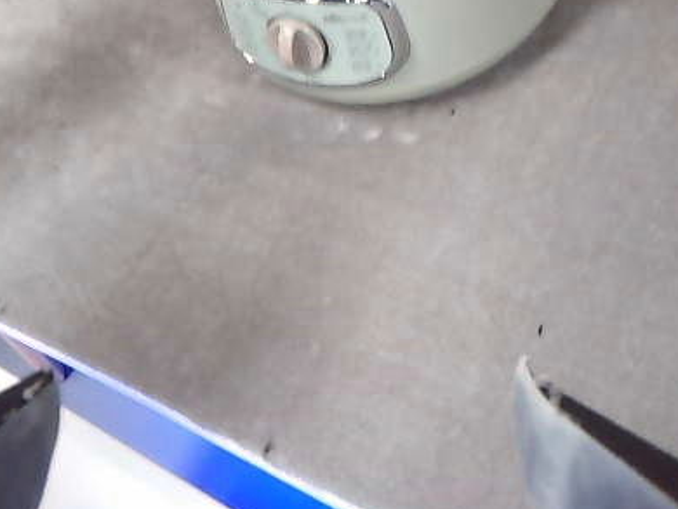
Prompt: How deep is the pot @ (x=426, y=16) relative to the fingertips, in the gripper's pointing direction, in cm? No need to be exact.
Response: Along the tool axis, the pot @ (x=426, y=16) sits beyond the tool tip by 35 cm.

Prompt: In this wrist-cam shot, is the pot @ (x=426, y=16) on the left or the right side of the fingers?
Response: Compared with the jaws, the pot @ (x=426, y=16) is off to the right.

